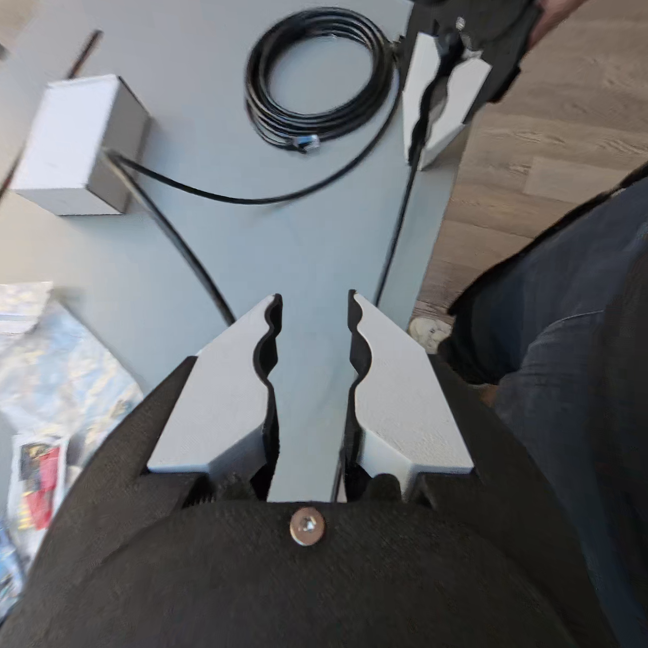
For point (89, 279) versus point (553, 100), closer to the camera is point (89, 279).
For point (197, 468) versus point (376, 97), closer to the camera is point (197, 468).
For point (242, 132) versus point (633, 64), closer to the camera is point (242, 132).
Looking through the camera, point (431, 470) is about 0.06 m away.
